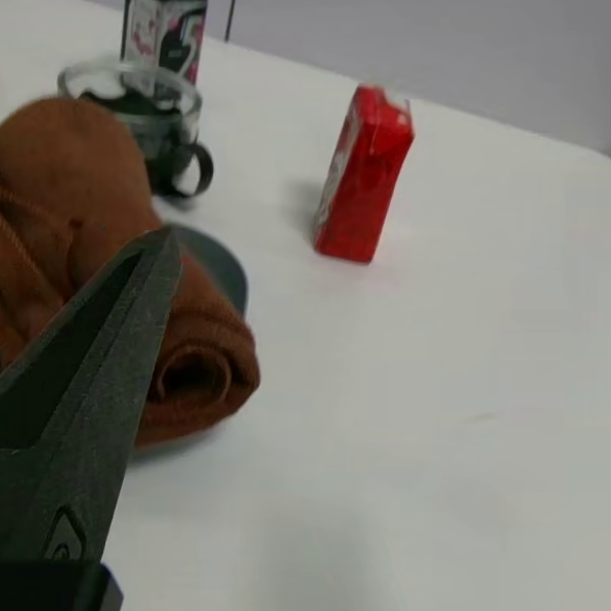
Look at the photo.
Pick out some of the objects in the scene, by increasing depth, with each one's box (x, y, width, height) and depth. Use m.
1. red box: [313, 85, 100, 178]; 0.336 m
2. glass mug: [58, 58, 155, 140]; 0.377 m

